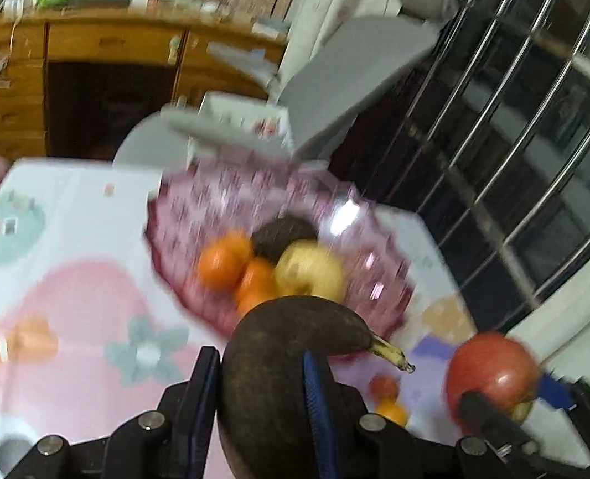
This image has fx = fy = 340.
I'd like the distance from the camera to the overripe banana located at (x=275, y=395).
(1) 23 cm
(2) 15 cm
(3) 9 cm
(4) 6 cm
-> 3
Tell me: the spot at pixel (x=303, y=110) or the spot at pixel (x=487, y=229), which is nearer the camera?
(1) the spot at pixel (x=487, y=229)
(2) the spot at pixel (x=303, y=110)
-> 1
Between the spot at pixel (x=424, y=94) and the spot at pixel (x=124, y=281), which is at greater depth?
(1) the spot at pixel (x=124, y=281)
(2) the spot at pixel (x=424, y=94)
-> 2
Depth ordering question: the spot at pixel (x=273, y=183) in front of the spot at pixel (x=524, y=149) relative to the camera?
(1) Yes
(2) No
-> 1
I want to know how far the spot at pixel (x=487, y=229) is from the overripe banana located at (x=275, y=395).
(1) 64 cm
(2) 36 cm
-> 1
Depth of the spot at pixel (x=432, y=428) from the viewer?
(1) 55 cm
(2) 18 cm
(3) 31 cm
(4) 10 cm
-> 3
